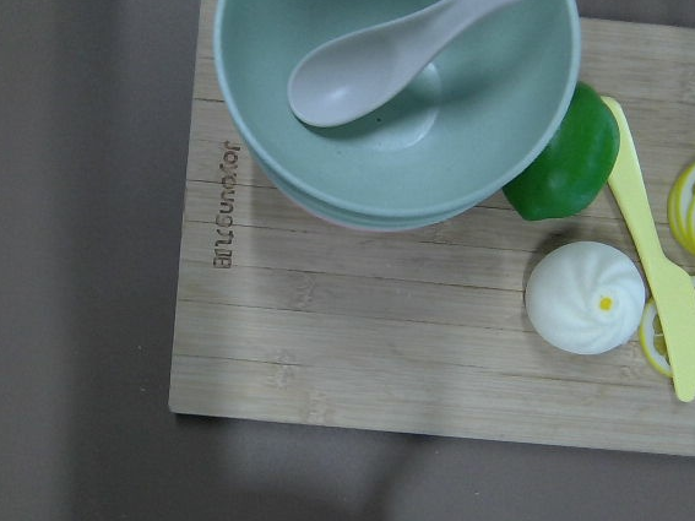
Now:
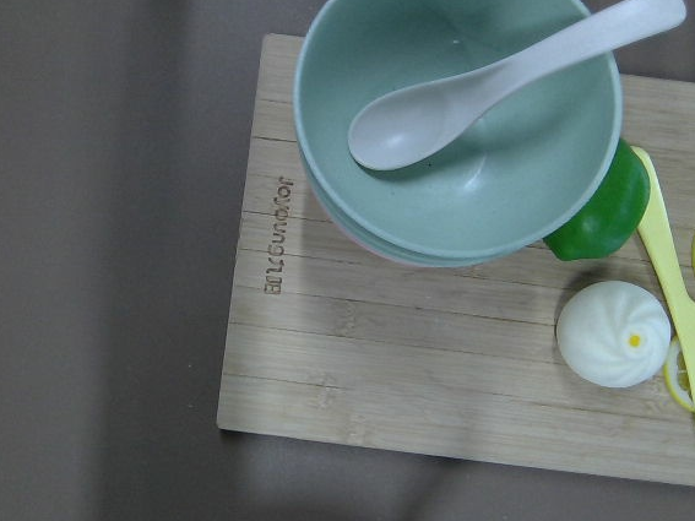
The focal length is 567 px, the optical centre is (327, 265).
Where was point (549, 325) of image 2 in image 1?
[518, 291]
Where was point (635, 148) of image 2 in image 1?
[605, 98]
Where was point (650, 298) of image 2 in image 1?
[622, 259]
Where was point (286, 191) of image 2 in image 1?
[232, 157]
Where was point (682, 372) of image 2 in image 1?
[658, 335]
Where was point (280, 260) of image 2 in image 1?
[229, 231]
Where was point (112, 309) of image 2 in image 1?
[54, 290]
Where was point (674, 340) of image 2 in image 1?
[650, 302]
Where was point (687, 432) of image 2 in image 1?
[664, 398]
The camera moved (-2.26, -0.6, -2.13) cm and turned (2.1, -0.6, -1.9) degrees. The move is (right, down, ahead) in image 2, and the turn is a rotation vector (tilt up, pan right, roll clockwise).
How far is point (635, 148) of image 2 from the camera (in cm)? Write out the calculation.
In image 1: (605, 98)
Lens distortion: small
Without the rotation = (605, 98) rotated by (-2.1, 0.6, 1.9) degrees = (615, 129)
Disparity in x = 615 - 635 = -20 px
Pixels from centre = 615 - 327 = 288 px
Depth = (focal length × move right - pixels from centre × move ahead) / disparity = (567 × (-2.26) - 288 × (-2.13)) / (-20) = (-1281.42 - (-613.44)) / (-20) = -667.98 / (-20) = 33.4 cm
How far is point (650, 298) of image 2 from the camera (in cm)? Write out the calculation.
In image 1: (622, 259)
Lens distortion: small
Without the rotation = (622, 259) rotated by (-2.1, 0.6, 1.9) degrees = (629, 290)
Disparity in x = 629 - 650 = -21 px
Pixels from centre = 629 - 327 = 302 px
Depth = (focal length × move right - pixels from centre × move ahead) / disparity = (567 × (-2.26) - 302 × (-2.13)) / (-21) = (-1281.42 - (-643.26)) / (-21) = -638.16 / (-21) = 30.4 cm
